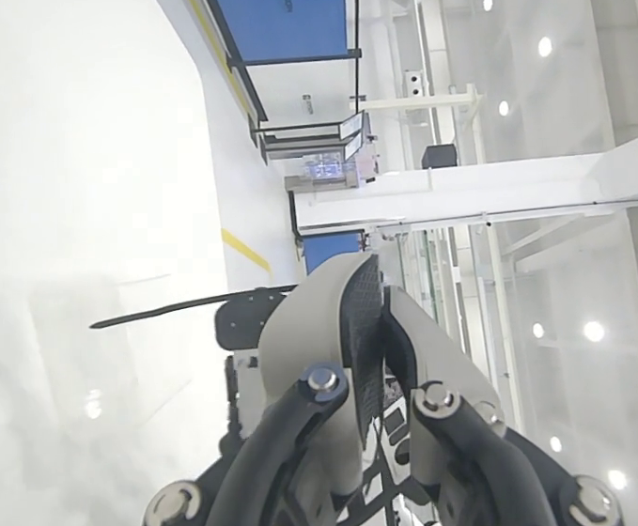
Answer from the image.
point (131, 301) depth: 0.39 m
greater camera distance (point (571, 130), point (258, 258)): point (571, 130)
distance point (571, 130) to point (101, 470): 5.02 m
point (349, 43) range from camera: 3.05 m
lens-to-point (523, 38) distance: 4.91 m
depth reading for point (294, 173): 4.66 m
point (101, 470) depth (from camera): 0.31 m
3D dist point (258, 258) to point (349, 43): 1.67 m
